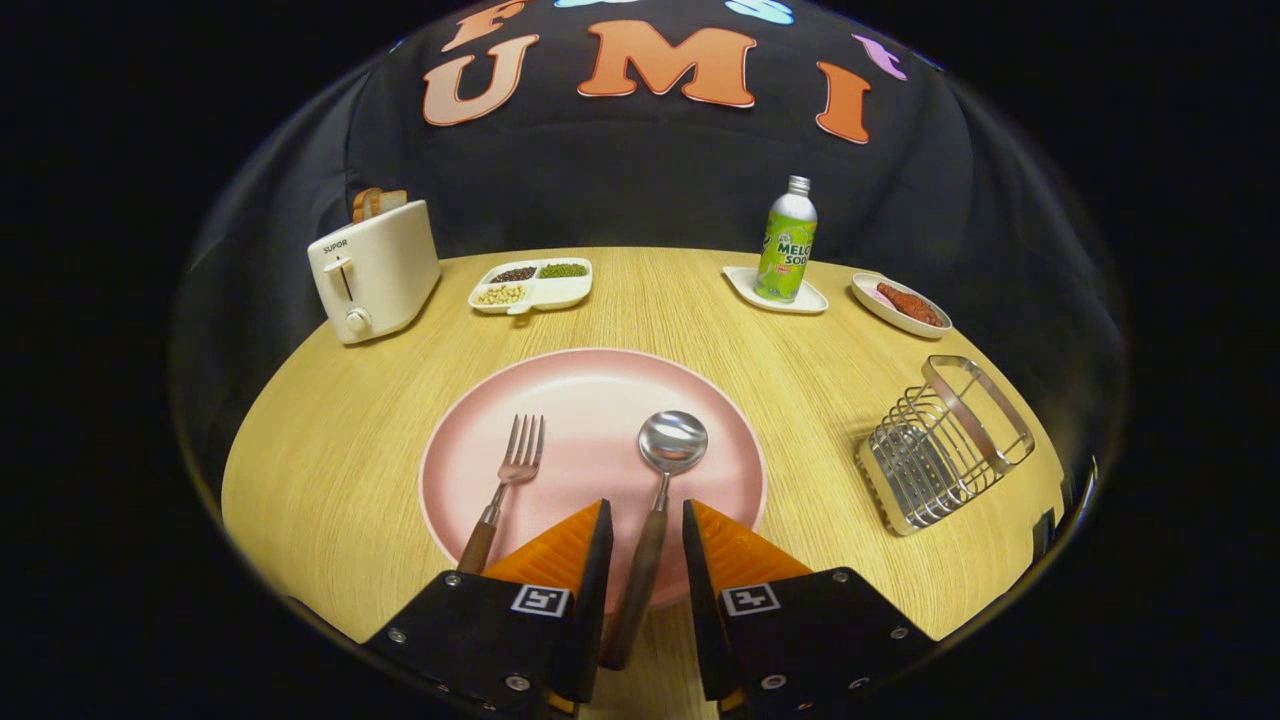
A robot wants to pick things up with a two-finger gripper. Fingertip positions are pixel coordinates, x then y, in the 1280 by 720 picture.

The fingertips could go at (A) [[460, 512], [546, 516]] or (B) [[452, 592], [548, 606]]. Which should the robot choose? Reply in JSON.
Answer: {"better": "A", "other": "slips"}

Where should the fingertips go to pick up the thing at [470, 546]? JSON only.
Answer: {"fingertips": [[477, 510], [528, 512]]}

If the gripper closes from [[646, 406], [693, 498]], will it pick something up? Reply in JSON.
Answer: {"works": true}

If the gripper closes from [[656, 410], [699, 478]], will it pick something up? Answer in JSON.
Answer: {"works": true}

